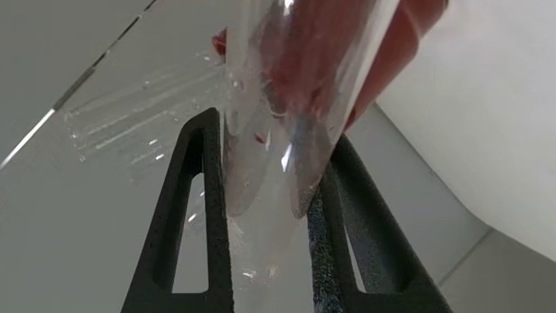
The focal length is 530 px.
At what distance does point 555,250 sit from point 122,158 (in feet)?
1.21

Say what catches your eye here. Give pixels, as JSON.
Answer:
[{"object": "tube", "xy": [289, 61]}]

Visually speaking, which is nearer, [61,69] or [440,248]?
[61,69]

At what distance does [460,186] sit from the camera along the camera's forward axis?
1.734 feet

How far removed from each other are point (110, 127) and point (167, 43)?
8.4 centimetres

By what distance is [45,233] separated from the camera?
0.43 meters

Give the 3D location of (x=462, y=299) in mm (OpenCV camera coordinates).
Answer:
(203, 159, 621)

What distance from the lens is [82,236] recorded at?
44.4cm

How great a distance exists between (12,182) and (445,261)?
1.458 ft

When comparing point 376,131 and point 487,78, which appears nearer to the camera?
point 487,78

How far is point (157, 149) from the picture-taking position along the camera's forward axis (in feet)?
1.47

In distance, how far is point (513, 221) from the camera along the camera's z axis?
0.50m

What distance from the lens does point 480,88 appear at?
32.3 centimetres

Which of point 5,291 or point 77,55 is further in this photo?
point 5,291

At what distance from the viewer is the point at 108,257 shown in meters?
0.46

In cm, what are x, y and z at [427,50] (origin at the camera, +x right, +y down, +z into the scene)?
(9.0, -6.4, 33.5)

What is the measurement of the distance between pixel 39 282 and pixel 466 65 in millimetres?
375

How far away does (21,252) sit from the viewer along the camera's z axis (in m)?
0.43
